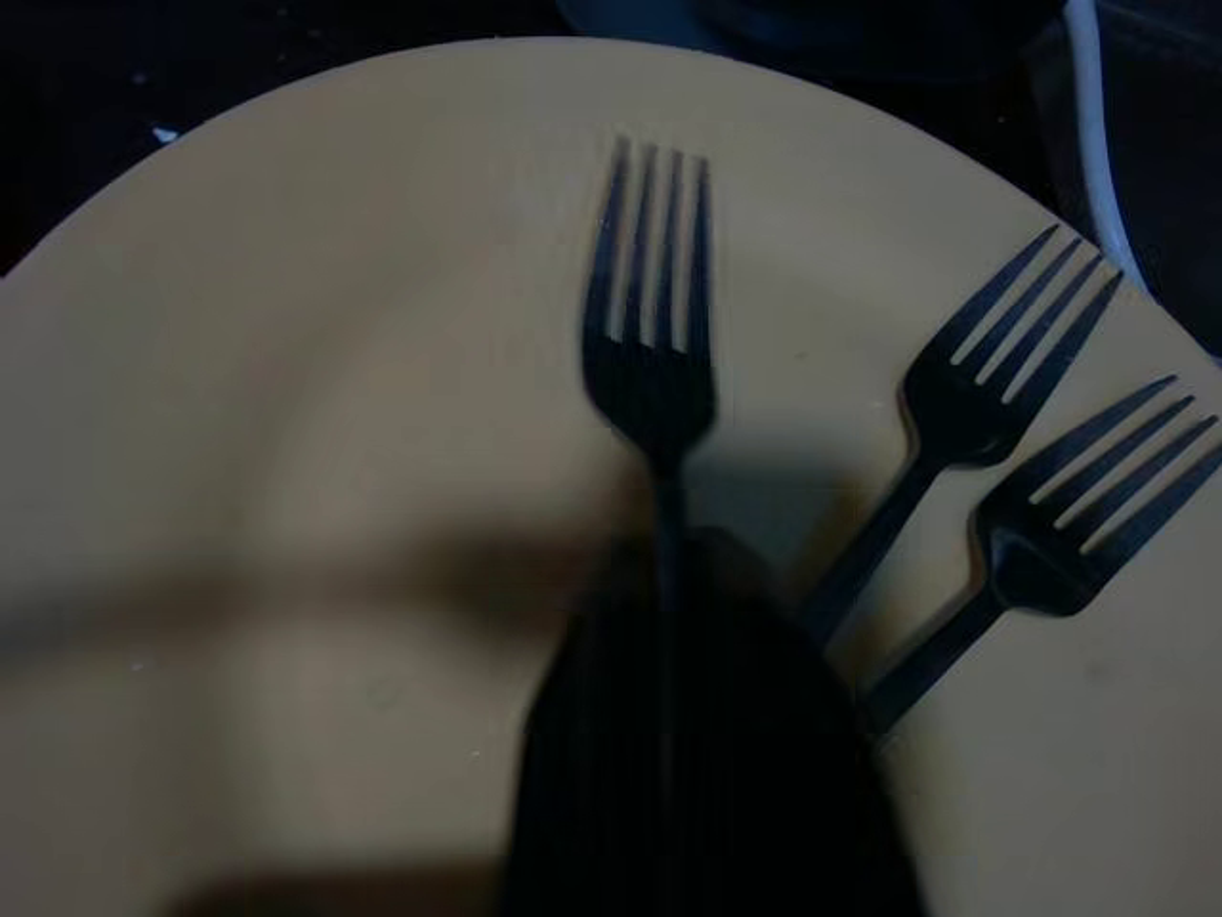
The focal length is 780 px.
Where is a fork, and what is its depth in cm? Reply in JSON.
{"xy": [1037, 564], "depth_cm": 12.3}
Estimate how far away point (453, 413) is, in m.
0.122
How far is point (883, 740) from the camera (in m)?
0.118
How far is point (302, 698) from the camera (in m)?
0.103
